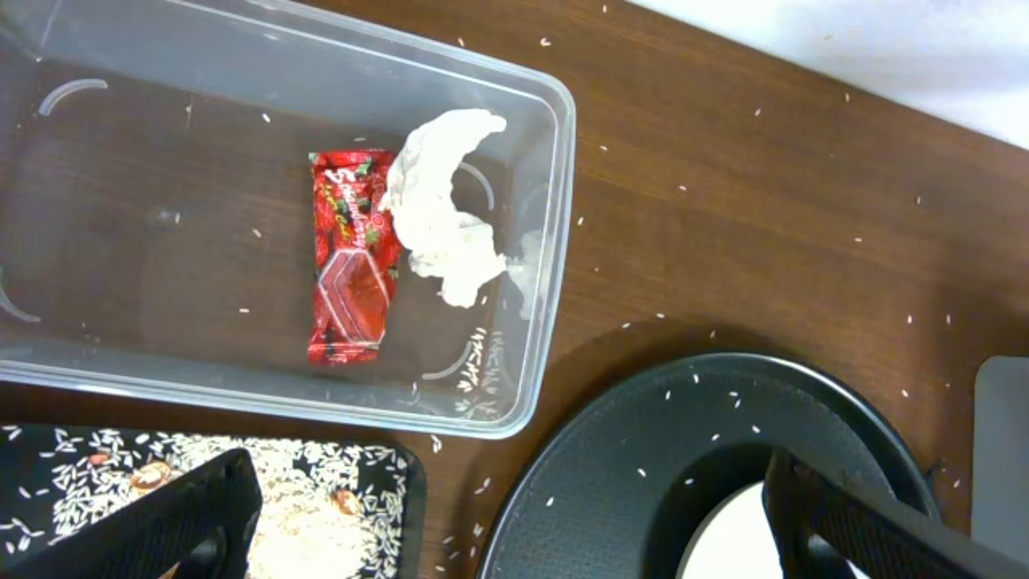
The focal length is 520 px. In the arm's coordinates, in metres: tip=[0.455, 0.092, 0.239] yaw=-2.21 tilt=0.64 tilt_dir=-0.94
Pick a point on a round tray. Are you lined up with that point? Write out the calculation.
Round tray: at (666, 444)
Where the gripper would land, going straight down: (431, 398)
Offset right in the picture ≈ 0.162 m
Offset up in the picture ≈ -0.032 m
Picture right, in the arm's axes = (cos(yaw), sin(yaw)) = (cos(-2.21), sin(-2.21)) = (-0.597, -0.803)
Picture up, in the arm's axes = (-sin(yaw), cos(yaw)) = (0.803, -0.597)
Move = offset right * picture right + offset up * picture up = 0.162 * (-0.597, -0.803) + (-0.032) * (0.803, -0.597) = (-0.122, -0.111) m
New position = tip + move = (0.455, 0.092) + (-0.122, -0.111) = (0.333, -0.019) m
Distance to move = sqrt((-0.122)^2 + (-0.111)^2) = 0.165 m
Lined up (within 0.02 m)? 0.165 >= 0.02, so no
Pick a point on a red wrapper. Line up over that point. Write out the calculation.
Red wrapper: at (356, 235)
Where the gripper would land, going straight down: (431, 398)
Offset right in the picture ≈ -0.051 m
Offset up in the picture ≈ 0.100 m
Picture right, in the arm's axes = (cos(yaw), sin(yaw)) = (cos(-2.21), sin(-2.21)) = (-0.597, -0.803)
Picture up, in the arm's axes = (-sin(yaw), cos(yaw)) = (0.803, -0.597)
Move = offset right * picture right + offset up * picture up = -0.051 * (-0.597, -0.803) + 0.100 * (0.803, -0.597) = (0.111, -0.019) m
New position = tip + move = (0.455, 0.092) + (0.111, -0.019) = (0.566, 0.073) m
Distance to move = sqrt(0.111^2 + (-0.019)^2) = 0.113 m
Lined up before moving (within 0.02 m)? 0.113 >= 0.02, so no
